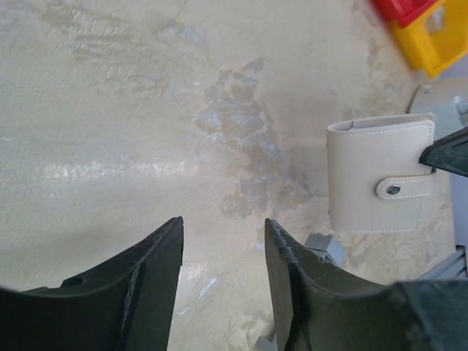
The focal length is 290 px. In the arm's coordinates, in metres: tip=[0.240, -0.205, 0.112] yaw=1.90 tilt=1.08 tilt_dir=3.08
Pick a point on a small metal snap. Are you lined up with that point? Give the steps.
Small metal snap: at (393, 189)
Where the gripper would land, going straight down: (154, 219)
Offset right in the image ≈ 0.151 m
Offset up in the image ≈ 0.024 m
Image right, in the arm's axes = (cos(yaw), sin(yaw)) = (cos(1.90), sin(1.90)) = (-0.323, 0.946)
Image up, in the arm's axes = (-sin(yaw), cos(yaw)) = (-0.946, -0.323)
Move = offset right * image right + offset up * image up = 0.151 * (-0.323, 0.946) + 0.024 * (-0.946, -0.323) = (-0.071, 0.135) m
Target = tip + move = (0.240, -0.205) + (-0.071, 0.135) = (0.169, -0.070) m
Length of the move = sqrt((-0.071)^2 + 0.135^2) = 0.153 m
Lined up (within 0.02 m)? 0.153 >= 0.02, so no
